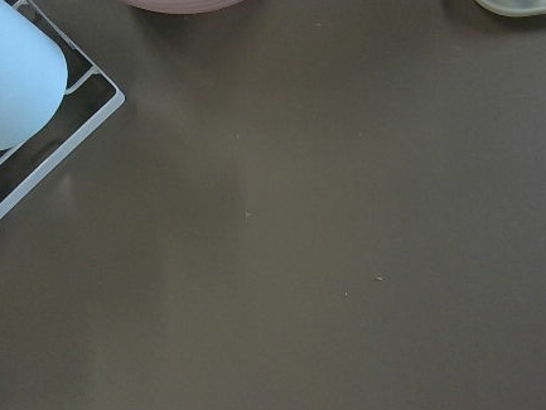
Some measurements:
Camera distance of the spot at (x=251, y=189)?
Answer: about 37.8 cm
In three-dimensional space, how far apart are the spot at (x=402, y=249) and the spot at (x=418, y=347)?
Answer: about 5.9 cm
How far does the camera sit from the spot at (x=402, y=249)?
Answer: about 36.7 cm
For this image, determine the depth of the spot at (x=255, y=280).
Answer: about 36.9 cm
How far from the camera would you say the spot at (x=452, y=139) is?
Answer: about 37.7 cm
